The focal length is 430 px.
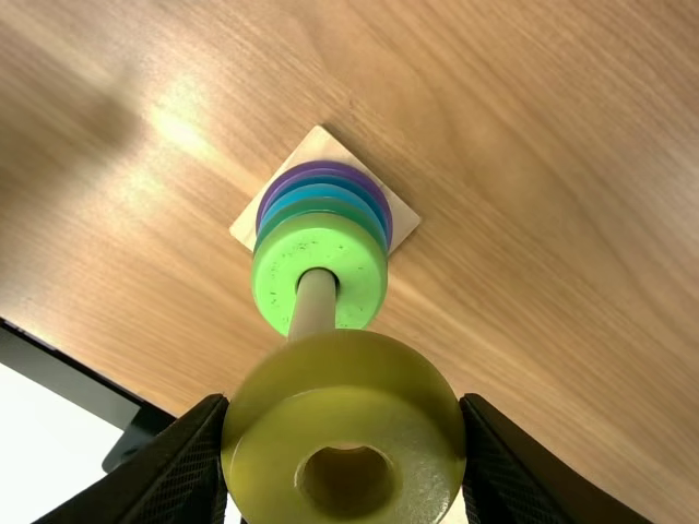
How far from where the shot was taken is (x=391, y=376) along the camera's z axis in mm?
82

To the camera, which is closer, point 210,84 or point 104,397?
point 210,84

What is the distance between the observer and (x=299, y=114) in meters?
0.25

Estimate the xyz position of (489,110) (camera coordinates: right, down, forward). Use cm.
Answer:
(8.9, -9.3, 25.6)

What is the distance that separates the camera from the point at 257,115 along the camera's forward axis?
253 mm

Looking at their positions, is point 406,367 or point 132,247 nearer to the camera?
point 406,367

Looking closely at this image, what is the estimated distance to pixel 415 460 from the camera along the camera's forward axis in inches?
3.29

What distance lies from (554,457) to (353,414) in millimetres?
34

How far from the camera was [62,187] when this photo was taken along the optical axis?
263 mm

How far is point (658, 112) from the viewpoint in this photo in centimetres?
25.8

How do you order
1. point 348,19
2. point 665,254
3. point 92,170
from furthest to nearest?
1. point 665,254
2. point 92,170
3. point 348,19

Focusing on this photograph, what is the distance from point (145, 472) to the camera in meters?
0.06

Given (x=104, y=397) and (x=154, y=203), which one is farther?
(x=104, y=397)

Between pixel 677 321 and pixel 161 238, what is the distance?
36.9cm

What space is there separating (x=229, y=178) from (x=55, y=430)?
25.1 centimetres

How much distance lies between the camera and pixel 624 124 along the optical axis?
26.0cm

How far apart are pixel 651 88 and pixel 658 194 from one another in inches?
2.66

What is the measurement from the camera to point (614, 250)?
287 mm

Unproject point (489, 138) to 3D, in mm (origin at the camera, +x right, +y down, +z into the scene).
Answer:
(91, -78, 261)

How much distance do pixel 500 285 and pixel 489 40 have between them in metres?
0.15

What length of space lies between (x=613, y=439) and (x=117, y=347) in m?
0.39

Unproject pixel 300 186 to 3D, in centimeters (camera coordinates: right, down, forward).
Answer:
(-2.0, -3.8, 20.8)

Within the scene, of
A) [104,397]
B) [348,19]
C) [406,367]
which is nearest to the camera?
[406,367]
